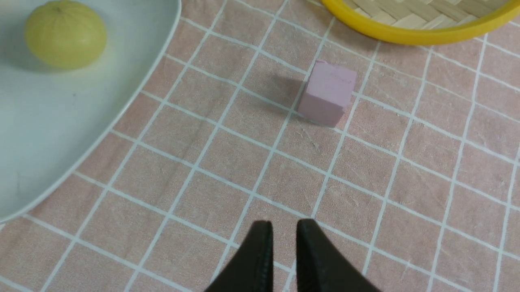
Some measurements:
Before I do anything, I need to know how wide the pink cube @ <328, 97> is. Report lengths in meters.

About 0.036 meters across.

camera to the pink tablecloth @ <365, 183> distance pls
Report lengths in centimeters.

29.2 centimeters from the camera.

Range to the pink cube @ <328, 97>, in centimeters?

It's about 27.8 centimeters away.

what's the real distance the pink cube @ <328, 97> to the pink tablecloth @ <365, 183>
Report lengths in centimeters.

About 7.5 centimeters apart.

